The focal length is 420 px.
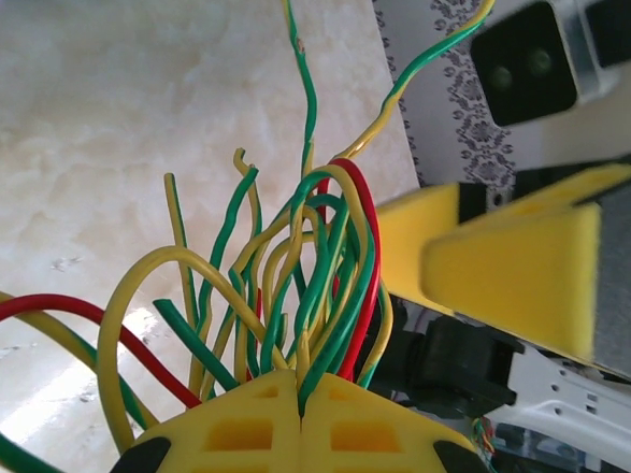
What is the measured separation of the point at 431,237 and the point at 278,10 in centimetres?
28.4

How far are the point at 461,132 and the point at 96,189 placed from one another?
1.658 ft

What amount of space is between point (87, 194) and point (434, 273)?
208 mm

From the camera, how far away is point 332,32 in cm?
42.9

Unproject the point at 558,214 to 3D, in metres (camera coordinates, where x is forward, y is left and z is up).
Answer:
(0.094, -0.053, 0.005)

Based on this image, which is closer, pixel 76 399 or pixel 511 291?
pixel 511 291

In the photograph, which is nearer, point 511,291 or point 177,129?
point 511,291

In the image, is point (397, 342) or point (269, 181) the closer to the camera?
point (269, 181)

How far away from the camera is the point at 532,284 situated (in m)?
0.095

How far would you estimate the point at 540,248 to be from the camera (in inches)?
3.70

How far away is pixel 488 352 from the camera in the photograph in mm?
366

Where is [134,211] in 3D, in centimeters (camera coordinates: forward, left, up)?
(25.8, 11.2, 1.6)

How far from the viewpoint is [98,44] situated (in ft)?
0.787

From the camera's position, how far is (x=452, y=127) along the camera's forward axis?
60.4 centimetres

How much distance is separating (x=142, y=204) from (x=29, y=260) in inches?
2.83

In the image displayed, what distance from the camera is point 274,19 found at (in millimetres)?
361

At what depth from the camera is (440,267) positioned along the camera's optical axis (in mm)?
105
